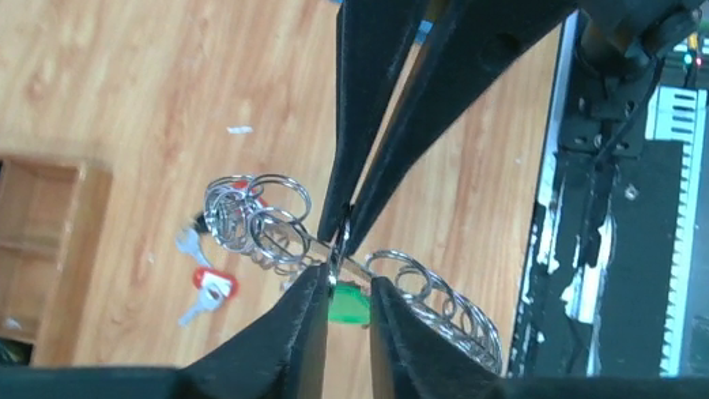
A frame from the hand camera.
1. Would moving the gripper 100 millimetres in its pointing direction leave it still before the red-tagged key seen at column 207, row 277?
Yes
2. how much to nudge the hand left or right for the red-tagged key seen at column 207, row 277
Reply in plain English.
Measured sideways from the fingers, the position of the red-tagged key seen at column 207, row 277 is 13.9 centimetres left.
